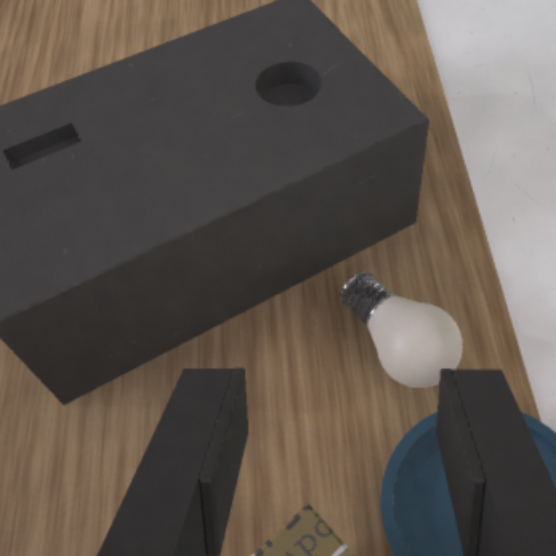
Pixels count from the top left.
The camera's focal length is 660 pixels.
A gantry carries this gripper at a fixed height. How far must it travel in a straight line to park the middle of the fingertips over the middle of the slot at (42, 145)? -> 13.3 centimetres
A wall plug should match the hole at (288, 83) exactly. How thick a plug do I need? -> 2.2 centimetres
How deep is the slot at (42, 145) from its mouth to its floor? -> 0.6 centimetres
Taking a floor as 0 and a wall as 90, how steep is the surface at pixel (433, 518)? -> 0°
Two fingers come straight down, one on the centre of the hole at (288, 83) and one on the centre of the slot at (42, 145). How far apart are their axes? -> 7.9 centimetres
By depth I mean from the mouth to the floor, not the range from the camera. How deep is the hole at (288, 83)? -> 0.9 centimetres
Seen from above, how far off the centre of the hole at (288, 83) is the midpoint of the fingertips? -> 12.4 centimetres
